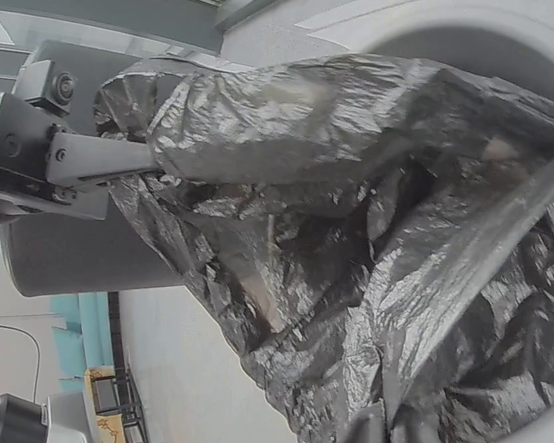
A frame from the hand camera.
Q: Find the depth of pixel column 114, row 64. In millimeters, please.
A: 413 millimeters.
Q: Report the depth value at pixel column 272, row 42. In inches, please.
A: 30.4 inches.
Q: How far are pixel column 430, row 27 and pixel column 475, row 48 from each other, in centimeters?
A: 2.4 centimeters.
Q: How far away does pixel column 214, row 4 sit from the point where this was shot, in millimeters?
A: 1017 millimeters.
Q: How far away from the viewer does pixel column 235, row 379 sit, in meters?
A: 1.029 meters.
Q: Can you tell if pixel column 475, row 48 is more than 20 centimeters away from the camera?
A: Nope.
